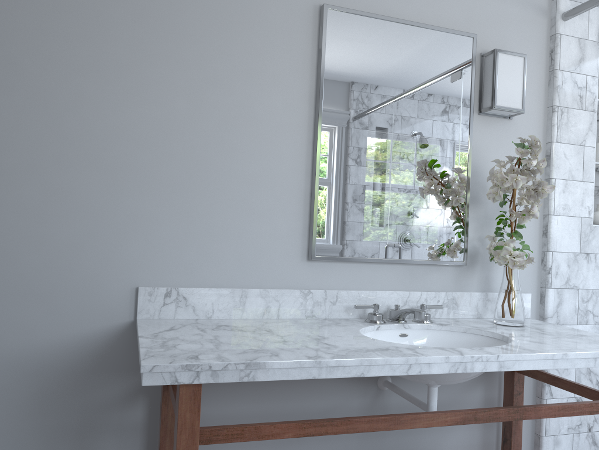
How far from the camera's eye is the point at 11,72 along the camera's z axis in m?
1.67

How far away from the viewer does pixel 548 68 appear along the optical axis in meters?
2.35

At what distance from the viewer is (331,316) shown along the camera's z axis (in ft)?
6.52

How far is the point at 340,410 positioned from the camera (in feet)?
6.62

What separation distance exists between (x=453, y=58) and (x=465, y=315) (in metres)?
1.07

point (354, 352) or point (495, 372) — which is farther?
point (495, 372)

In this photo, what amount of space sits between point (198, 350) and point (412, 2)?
1.63 m

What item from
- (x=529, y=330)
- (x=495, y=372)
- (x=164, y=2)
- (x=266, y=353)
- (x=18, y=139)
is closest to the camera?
(x=266, y=353)

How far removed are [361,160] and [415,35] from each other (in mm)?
568

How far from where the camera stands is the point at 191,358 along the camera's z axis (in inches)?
49.4

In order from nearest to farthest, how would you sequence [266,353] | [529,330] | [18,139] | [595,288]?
[266,353] < [18,139] < [529,330] < [595,288]

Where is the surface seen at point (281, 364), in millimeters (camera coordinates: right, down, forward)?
(-44, 345, 1282)

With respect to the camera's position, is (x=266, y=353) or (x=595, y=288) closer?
(x=266, y=353)

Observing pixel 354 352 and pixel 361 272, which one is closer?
pixel 354 352

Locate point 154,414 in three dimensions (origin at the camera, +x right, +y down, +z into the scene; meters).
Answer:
(-0.50, 0.66, 1.80)

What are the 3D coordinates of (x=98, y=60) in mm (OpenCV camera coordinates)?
(-678, -556, 1751)

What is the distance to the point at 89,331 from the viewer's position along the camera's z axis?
1737 mm

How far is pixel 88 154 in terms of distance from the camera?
174cm

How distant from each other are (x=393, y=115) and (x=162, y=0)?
956 mm

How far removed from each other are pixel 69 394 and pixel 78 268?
418 mm

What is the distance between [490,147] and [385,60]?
0.61 m

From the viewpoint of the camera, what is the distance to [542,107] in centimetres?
233

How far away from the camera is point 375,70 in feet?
6.71
